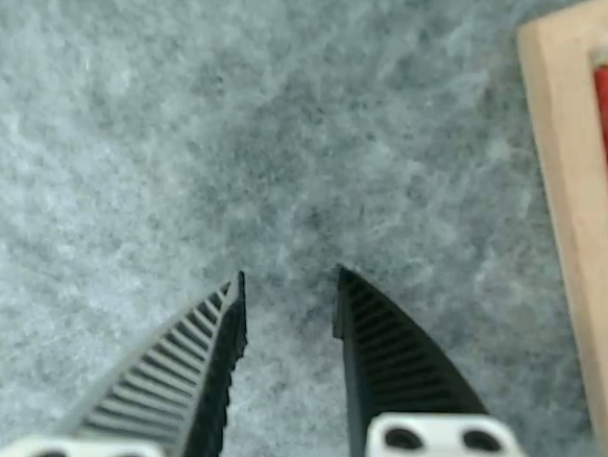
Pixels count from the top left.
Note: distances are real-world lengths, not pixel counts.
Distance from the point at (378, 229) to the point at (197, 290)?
4.9cm
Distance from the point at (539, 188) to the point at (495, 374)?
5.2cm
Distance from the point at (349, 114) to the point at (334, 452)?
9.6cm
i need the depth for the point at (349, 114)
11.0cm
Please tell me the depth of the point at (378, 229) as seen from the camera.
11.8cm
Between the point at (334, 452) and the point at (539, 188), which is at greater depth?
The point at (334, 452)
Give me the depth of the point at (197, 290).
12.2cm
